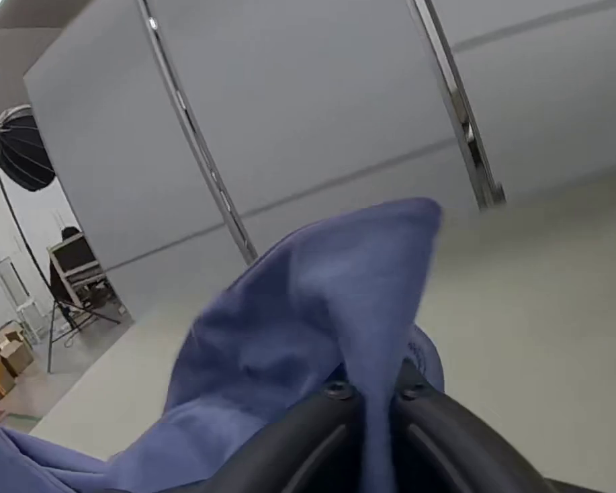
Operator: distance from camera to pixel [98, 149]?
Robot: 1.69 meters
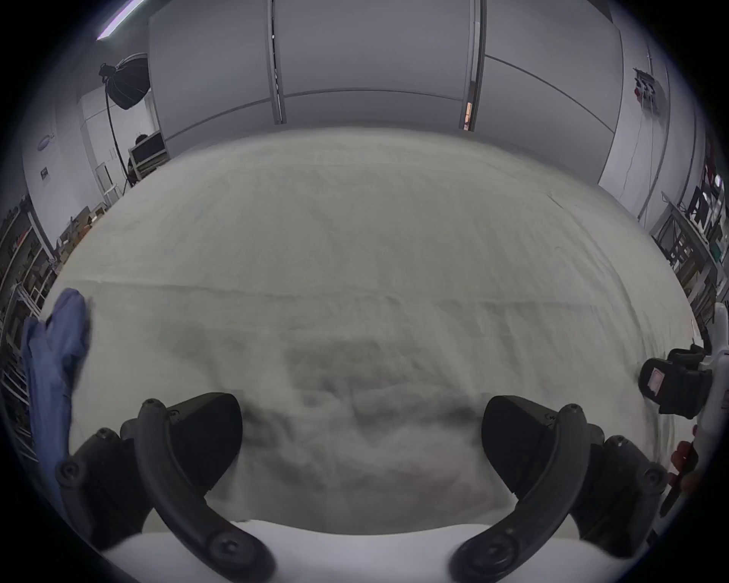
Operator: distance from camera to pixel [308, 246]?
Robot: 0.14 meters
